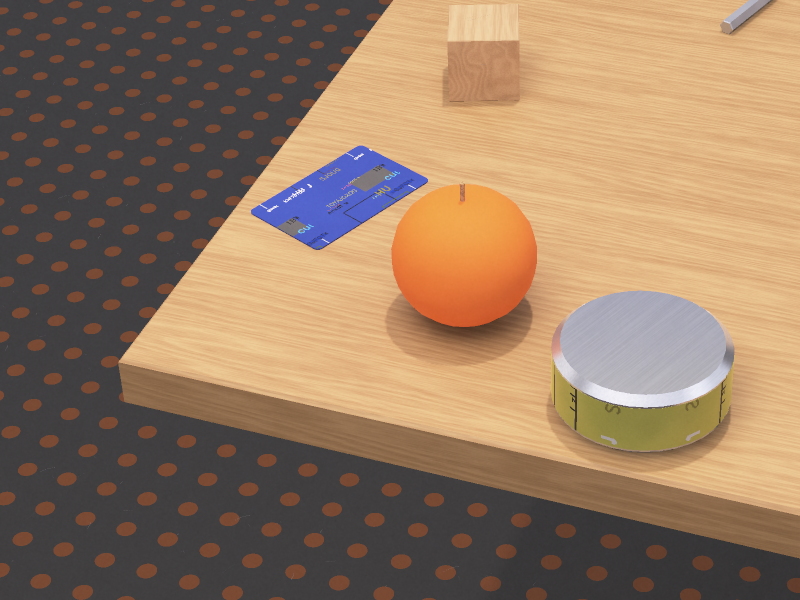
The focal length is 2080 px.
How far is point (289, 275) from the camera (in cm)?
107.5
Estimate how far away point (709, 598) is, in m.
2.171
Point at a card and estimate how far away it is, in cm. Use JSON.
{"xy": [339, 197], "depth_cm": 112.7}
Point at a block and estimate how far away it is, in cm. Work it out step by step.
Location: (483, 52)
Opposite edges: (448, 52), (518, 52)
Apparent size = 518 - 448 = 70 px
True size ≈ 4.0 cm
Distance from the camera = focal length · true size / apparent size = 2080 · 4.0 / 70 = 118.9 cm
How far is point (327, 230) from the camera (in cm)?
110.4
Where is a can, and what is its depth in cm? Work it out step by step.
Location: (642, 371)
Opposite edges: (551, 372), (732, 372)
Apparent size = 732 - 551 = 181 px
True size ≈ 8.3 cm
Distance from the camera = focal length · true size / apparent size = 2080 · 8.3 / 181 = 95.4 cm
